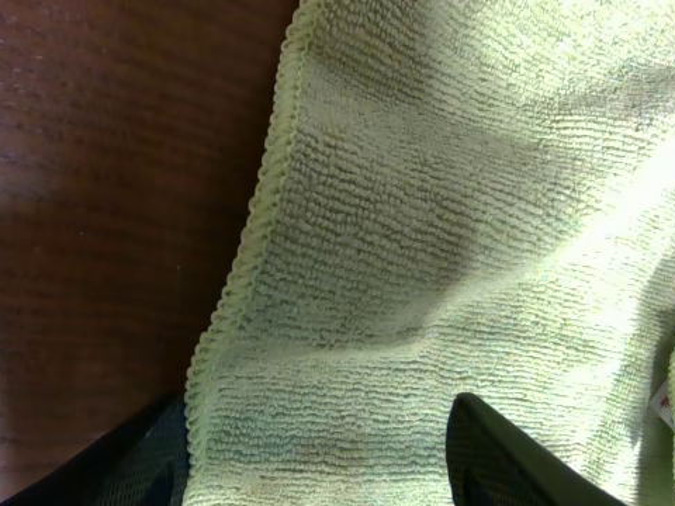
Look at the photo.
How far laterally do the gripper fingers have to travel to be aligned with the white tag?
A) left: 140 mm B) right: 140 mm
Answer: B
how far r the fingers from the green cloth at x=506, y=203
A) 302 mm B) 152 mm C) 38 mm D) 76 mm
Answer: D
Still short of the white tag after the jaws advance 50 mm straight ahead?
A) Yes B) No
Answer: A
